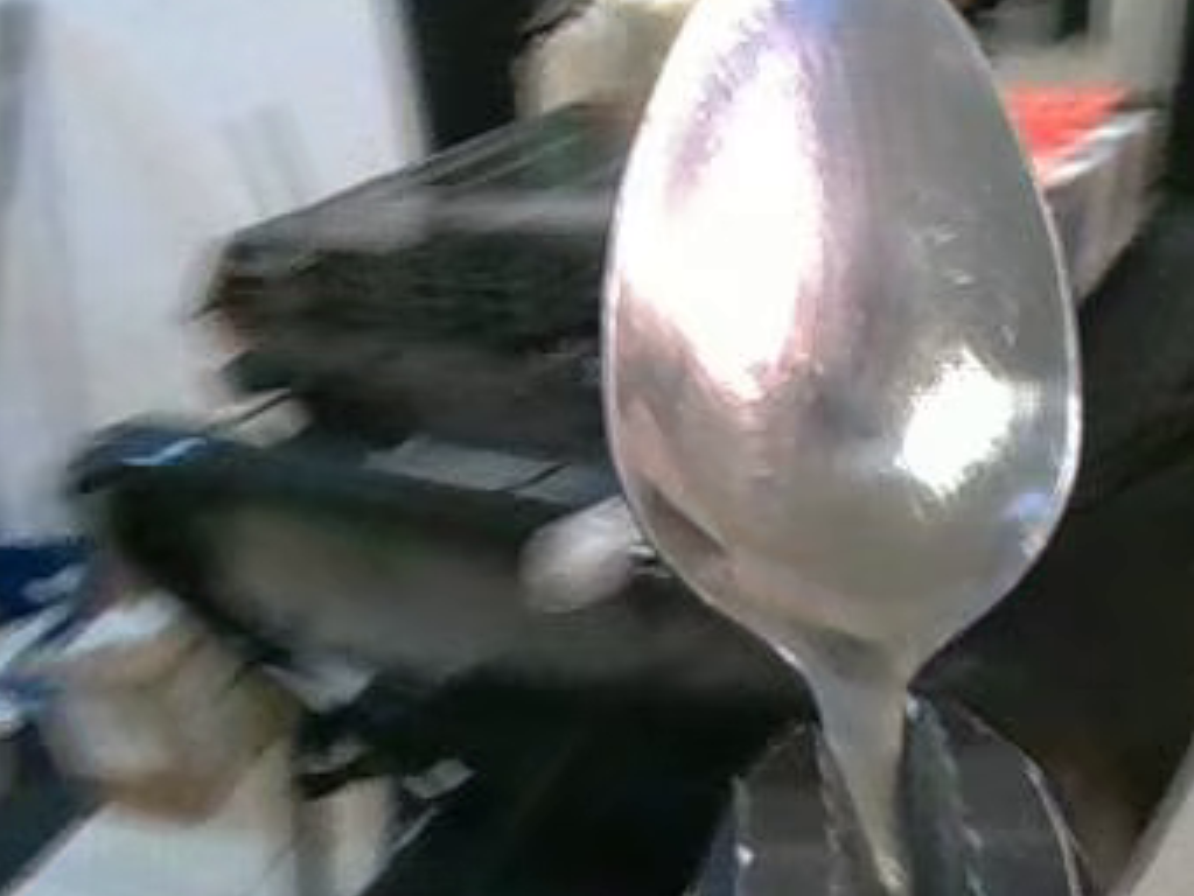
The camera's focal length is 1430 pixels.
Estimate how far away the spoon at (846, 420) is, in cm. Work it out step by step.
Actual span ≈ 4.1 cm
Endpoints: (607, 420), (1076, 420)
Apparent span = 1076 − 607 = 469 px
Depth = focal length × actual span / apparent span = 1430 × 4.1 / 469 = 12.5 cm
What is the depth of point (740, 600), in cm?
12.5
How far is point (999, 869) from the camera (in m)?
0.081
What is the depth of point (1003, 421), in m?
0.120
